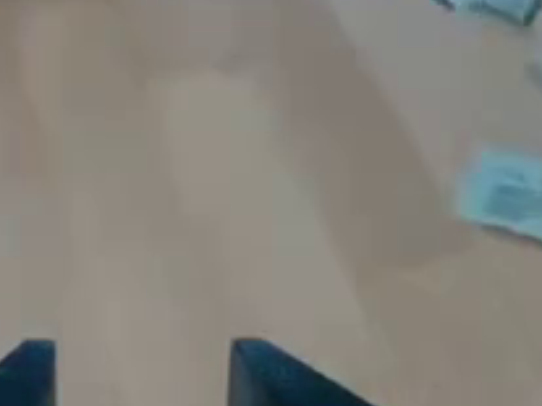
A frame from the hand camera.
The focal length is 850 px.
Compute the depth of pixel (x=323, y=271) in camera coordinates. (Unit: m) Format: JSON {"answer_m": 0.339}
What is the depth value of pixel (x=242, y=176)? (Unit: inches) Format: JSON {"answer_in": 14.5}
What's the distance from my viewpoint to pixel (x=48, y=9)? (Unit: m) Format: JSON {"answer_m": 0.449}
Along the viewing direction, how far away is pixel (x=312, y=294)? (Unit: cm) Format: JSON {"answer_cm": 33.4}
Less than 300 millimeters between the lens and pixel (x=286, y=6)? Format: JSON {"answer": false}
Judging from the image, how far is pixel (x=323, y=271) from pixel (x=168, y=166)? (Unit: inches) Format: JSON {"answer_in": 3.4}
